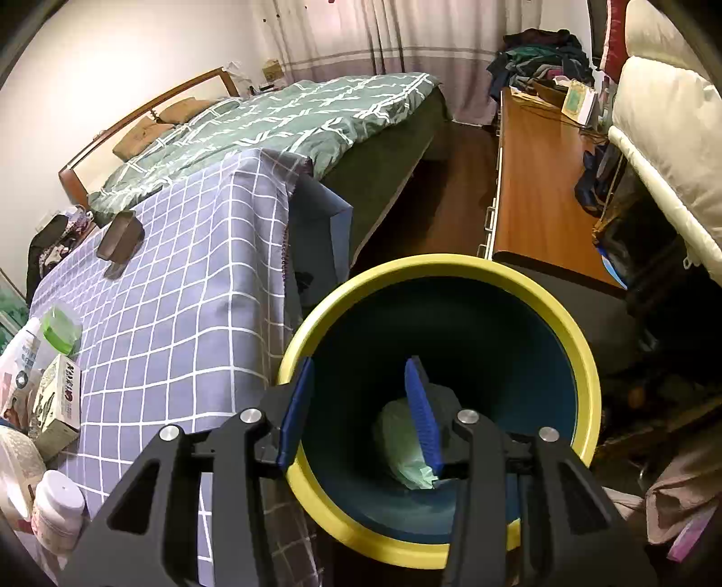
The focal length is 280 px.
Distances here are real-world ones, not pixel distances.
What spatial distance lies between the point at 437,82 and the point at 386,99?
32.40 inches

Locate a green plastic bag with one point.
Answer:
[401, 440]

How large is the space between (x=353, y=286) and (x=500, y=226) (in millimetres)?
341

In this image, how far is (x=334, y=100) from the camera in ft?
3.693

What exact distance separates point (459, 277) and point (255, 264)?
0.169 metres

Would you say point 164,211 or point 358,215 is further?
point 358,215

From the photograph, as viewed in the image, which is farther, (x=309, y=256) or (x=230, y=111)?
(x=230, y=111)

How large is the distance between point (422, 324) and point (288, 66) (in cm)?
335.4

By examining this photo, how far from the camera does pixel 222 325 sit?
0.527ft

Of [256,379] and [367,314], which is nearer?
[256,379]

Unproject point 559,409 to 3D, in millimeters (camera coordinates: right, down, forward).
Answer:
(158, 90, 163)

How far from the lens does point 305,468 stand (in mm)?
149

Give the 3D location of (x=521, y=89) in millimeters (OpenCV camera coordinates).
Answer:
(946, -1192, 1057)

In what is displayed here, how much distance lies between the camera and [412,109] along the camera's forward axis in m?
1.079

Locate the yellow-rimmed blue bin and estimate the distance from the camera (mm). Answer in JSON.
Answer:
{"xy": [582, 361], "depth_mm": 149}

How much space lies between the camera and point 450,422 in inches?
3.01

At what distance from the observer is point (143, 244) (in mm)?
253

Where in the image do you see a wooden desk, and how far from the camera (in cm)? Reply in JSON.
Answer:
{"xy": [537, 198], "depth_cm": 45.9}

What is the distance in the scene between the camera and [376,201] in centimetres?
98.8

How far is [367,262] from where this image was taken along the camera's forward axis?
1260 millimetres
